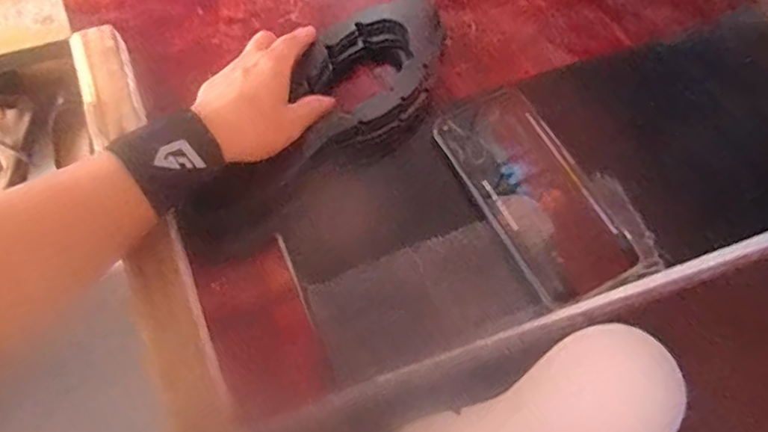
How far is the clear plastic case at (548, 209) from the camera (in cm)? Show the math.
Edge pixels: (461, 104), (594, 291)
Actual size ≈ 16.1 cm
Apparent size = √((594 - 461)² + (291 - 104)²) = 229 px
Focal length ≈ 580 px
Distance = focal length × actual size / apparent size = 580 × 16.1 / 229 = 40.8 cm
